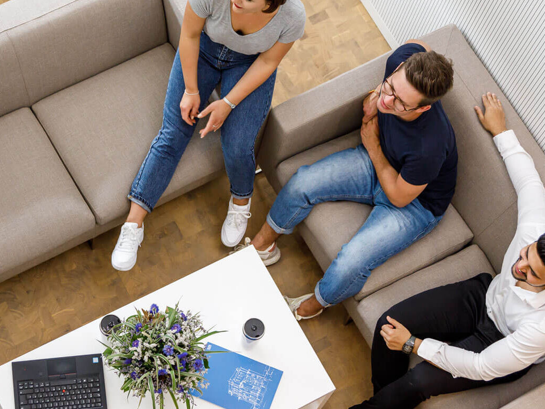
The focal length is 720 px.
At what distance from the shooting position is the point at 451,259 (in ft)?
8.79

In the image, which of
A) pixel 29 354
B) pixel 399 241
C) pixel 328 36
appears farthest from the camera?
pixel 328 36

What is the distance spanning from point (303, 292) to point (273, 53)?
3.22 ft

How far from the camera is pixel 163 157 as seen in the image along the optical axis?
2.53 meters

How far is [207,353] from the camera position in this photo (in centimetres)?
223

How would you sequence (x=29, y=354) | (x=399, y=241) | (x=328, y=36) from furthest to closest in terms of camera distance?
(x=328, y=36) > (x=399, y=241) > (x=29, y=354)

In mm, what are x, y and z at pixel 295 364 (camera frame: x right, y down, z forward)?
(75, 522, 2322)

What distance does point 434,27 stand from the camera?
303 centimetres

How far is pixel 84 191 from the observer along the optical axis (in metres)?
2.54

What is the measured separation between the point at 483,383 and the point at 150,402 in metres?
1.11

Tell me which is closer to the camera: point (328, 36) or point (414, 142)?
point (414, 142)

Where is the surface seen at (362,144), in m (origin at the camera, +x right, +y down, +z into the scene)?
(0.33, -0.22, 2.71)

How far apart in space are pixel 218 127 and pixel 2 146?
78cm

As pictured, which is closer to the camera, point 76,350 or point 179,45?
point 76,350

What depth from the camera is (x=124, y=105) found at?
2.67 meters

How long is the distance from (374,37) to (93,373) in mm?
2080

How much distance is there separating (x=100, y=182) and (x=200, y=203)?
1.78ft

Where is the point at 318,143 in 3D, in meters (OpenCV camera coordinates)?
(0.17, -0.23, 2.78)

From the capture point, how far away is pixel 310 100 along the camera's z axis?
2.61 m

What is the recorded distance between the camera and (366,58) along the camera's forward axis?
336 cm

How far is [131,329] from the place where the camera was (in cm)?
202

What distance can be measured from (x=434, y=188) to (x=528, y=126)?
0.45 m
